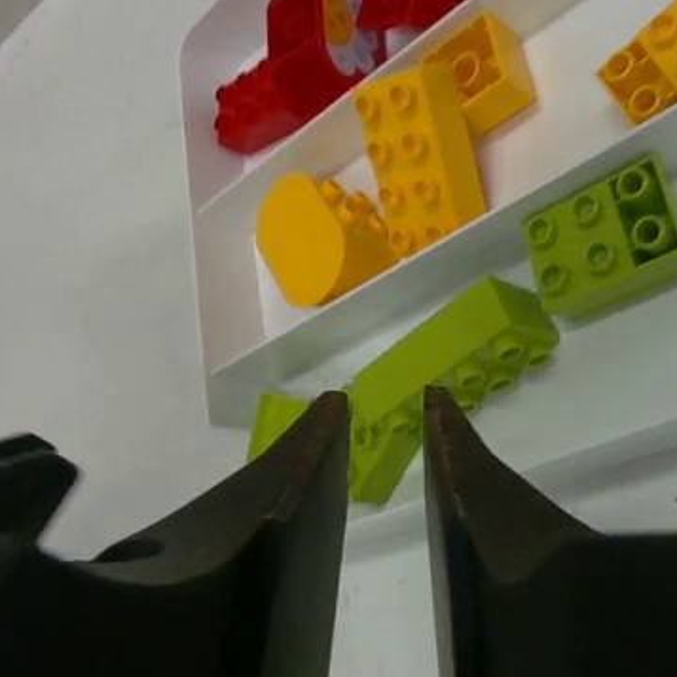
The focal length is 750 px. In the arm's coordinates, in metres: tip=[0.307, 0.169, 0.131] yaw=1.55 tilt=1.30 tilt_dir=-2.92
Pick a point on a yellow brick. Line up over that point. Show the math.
Yellow brick: pixel (418, 141)
Where the gripper would land: (618, 456)
Gap right in the image ≈ -0.039 m
Gap up in the image ≈ 0.101 m
Image right, in the arm's axes = (cos(yaw), sin(yaw)) = (cos(1.55), sin(1.55)) = (0.021, 1.000)
Image up, in the arm's axes = (-sin(yaw), cos(yaw)) = (-1.000, 0.021)
Move = gap right × image right + gap up × image up = -0.039 × (0.021, 1.000) + 0.101 × (-1.000, 0.021) = (-0.102, -0.037) m
New position = tip + move = (0.307, 0.169) + (-0.102, -0.037) = (0.205, 0.132) m
Length of the move = √((-0.102)² + (-0.037)²) = 0.109 m
Lined up before the move (within 0.02 m)? 0.109 ≥ 0.02, so no
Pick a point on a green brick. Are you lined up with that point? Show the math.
Green brick: pixel (607, 245)
Where the gripper would land: (618, 456)
Gap right in the image ≈ 0.014 m
Gap up in the image ≈ 0.055 m
Image right, in the arm's axes = (cos(yaw), sin(yaw)) = (cos(1.55), sin(1.55)) = (0.021, 1.000)
Image up, in the arm's axes = (-sin(yaw), cos(yaw)) = (-1.000, 0.021)
Move = gap right × image right + gap up × image up = 0.014 × (0.021, 1.000) + 0.055 × (-1.000, 0.021) = (-0.055, 0.015) m
New position = tip + move = (0.307, 0.169) + (-0.055, 0.015) = (0.252, 0.184) m
Length of the move = √((-0.055)² + 0.015²) = 0.057 m
Lined up (within 0.02 m)? 0.057 ≥ 0.02, so no
